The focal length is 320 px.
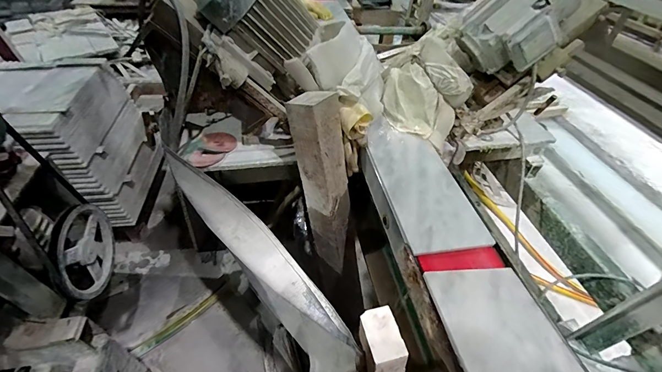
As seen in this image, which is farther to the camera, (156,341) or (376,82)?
(156,341)

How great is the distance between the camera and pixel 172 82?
0.83 m

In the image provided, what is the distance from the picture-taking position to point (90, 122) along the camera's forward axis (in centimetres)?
94.7

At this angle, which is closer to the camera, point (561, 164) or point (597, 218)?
point (597, 218)

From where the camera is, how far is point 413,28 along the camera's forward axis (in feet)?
5.27

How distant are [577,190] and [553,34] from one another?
151.1cm

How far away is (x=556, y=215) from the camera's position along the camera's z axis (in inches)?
39.56

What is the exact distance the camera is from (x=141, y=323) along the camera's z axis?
3.503ft

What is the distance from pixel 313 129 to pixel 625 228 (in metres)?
1.85

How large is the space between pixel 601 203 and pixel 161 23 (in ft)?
7.12

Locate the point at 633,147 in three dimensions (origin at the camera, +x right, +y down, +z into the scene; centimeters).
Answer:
(188.3, -23.9, 197.6)

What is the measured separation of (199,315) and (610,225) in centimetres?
197.6

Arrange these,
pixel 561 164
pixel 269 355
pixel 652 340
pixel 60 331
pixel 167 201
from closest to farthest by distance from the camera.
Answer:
pixel 60 331 → pixel 652 340 → pixel 269 355 → pixel 167 201 → pixel 561 164

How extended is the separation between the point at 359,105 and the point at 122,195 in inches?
35.25

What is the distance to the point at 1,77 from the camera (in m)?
0.83

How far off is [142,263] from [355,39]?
112.3cm

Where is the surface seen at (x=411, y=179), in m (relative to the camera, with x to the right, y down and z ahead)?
(0.165, -0.013, 0.652)

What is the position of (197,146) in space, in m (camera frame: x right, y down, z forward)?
(-0.321, -0.095, 0.762)

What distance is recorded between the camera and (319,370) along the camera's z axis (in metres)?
0.65

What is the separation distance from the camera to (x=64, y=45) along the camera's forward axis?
4.605 ft

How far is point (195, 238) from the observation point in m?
1.23

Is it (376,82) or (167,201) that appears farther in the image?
(167,201)

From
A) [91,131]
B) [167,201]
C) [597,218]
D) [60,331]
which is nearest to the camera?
[60,331]
